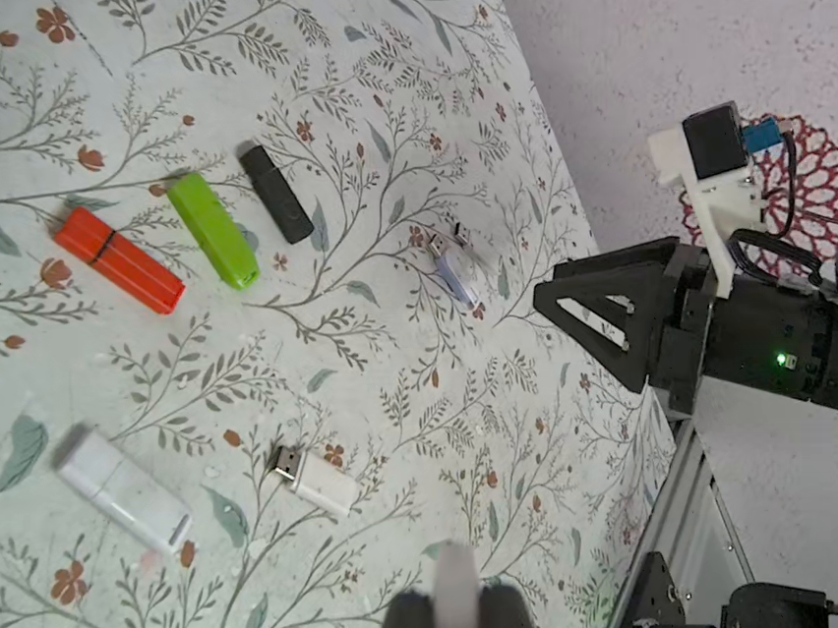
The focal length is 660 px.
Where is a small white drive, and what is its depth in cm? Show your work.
Pixel: (100, 473)
Opposite edges: (69, 448), (184, 538)
Span in the image = √((184 − 69)² + (538 − 448)²) = 146 px
Actual span ≈ 5.5 cm
Distance = focal length × actual span / span in the image = 660 × 5.5 / 146 = 24.9 cm
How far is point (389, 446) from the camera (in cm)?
37.4
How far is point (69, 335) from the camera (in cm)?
26.0
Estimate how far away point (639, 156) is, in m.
0.754
